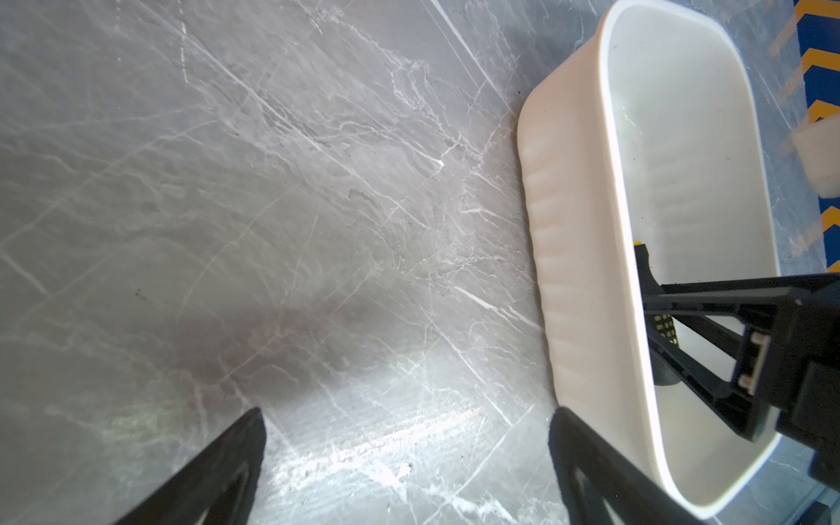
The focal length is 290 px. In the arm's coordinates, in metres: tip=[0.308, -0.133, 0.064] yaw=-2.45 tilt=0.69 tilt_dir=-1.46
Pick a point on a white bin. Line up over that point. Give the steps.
White bin: pixel (640, 146)
Where the gripper would land: (364, 382)
Error right in the image ≈ 0.234 m
Error up in the image ≈ 0.151 m
Image right, in the arm's axes = (cos(yaw), sin(yaw)) = (cos(-2.45), sin(-2.45)) = (-0.770, -0.638)
Image up, in the arm's axes = (-sin(yaw), cos(yaw)) = (0.638, -0.770)
Move = error right × image right + error up × image up = 0.234 × (-0.770, -0.638) + 0.151 × (0.638, -0.770) = (-0.084, -0.266) m
Target = tip + move = (0.308, -0.133) + (-0.084, -0.266) = (0.224, -0.399) m
Length of the move = √((-0.084)² + (-0.266)²) = 0.279 m
Lined up already (within 0.02 m)? 0.279 ≥ 0.02, so no
